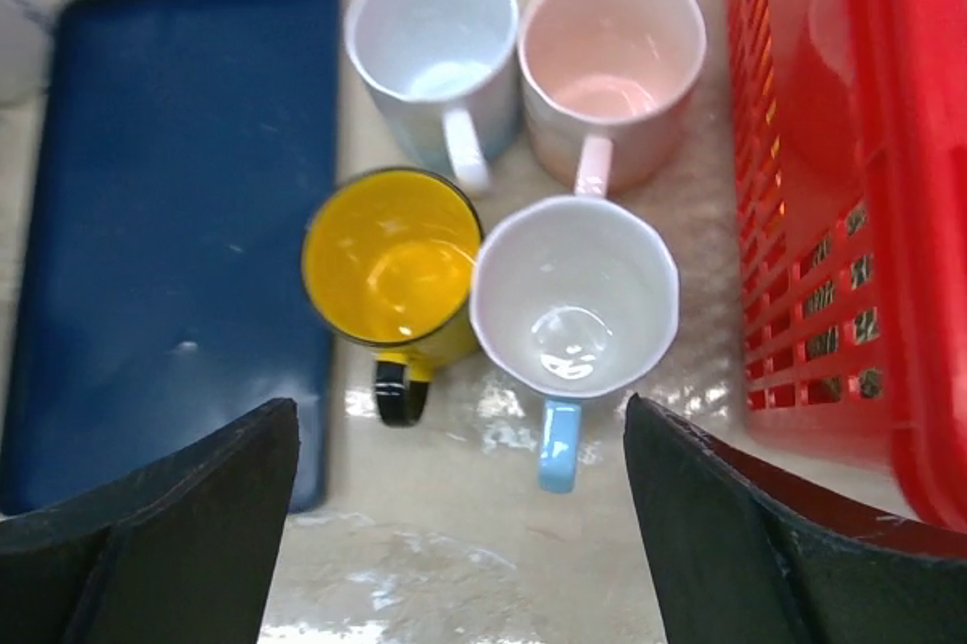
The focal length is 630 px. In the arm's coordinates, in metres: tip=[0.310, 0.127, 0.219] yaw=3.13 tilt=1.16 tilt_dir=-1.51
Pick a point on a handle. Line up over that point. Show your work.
Handle: pixel (561, 426)
Where the gripper would land: (526, 470)
Gap right in the picture ≈ 0.022 m
Gap up in the picture ≈ 0.010 m
Picture right, in the arm's axes = (cos(yaw), sin(yaw)) = (cos(3.13), sin(3.13)) = (-1.000, 0.012)
Picture up, in the arm's axes = (-sin(yaw), cos(yaw)) = (-0.012, -1.000)
Move = gap right × picture right + gap up × picture up = 0.022 × (-1.000, 0.012) + 0.010 × (-0.012, -1.000) = (-0.022, -0.010) m
New position = tip + move = (0.310, 0.127) + (-0.022, -0.010) = (0.288, 0.117) m
Distance to move = √((-0.022)² + (-0.010)²) = 0.024 m
Lined up before moving (within 0.02 m)? 0.024 ≥ 0.02, so no
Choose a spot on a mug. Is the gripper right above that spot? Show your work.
Mug: pixel (432, 20)
Where the gripper would land: (526, 470)
Gap right in the picture ≈ -0.041 m
Gap up in the picture ≈ 0.239 m
Picture right, in the arm's axes = (cos(yaw), sin(yaw)) = (cos(3.13), sin(3.13)) = (-1.000, 0.012)
Picture up, in the arm's axes = (-sin(yaw), cos(yaw)) = (-0.012, -1.000)
Move = gap right × picture right + gap up × picture up = -0.041 × (-1.000, 0.012) + 0.239 × (-0.012, -1.000) = (0.038, -0.239) m
New position = tip + move = (0.310, 0.127) + (0.038, -0.239) = (0.348, -0.112) m
Distance to move = √(0.038² + (-0.239)²) = 0.242 m
Lined up (within 0.02 m)? 0.242 ≥ 0.02, so no
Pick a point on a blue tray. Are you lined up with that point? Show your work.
Blue tray: pixel (187, 156)
Where the gripper would land: (526, 470)
Gap right in the picture ≈ -0.221 m
Gap up in the picture ≈ 0.206 m
Picture right, in the arm's axes = (cos(yaw), sin(yaw)) = (cos(3.13), sin(3.13)) = (-1.000, 0.012)
Picture up, in the arm's axes = (-sin(yaw), cos(yaw)) = (-0.012, -1.000)
Move = gap right × picture right + gap up × picture up = -0.221 × (-1.000, 0.012) + 0.206 × (-0.012, -1.000) = (0.219, -0.209) m
New position = tip + move = (0.310, 0.127) + (0.219, -0.209) = (0.529, -0.082) m
Distance to move = √(0.219² + (-0.209)²) = 0.303 m
Lined up (within 0.02 m)? 0.303 ≥ 0.02, so no
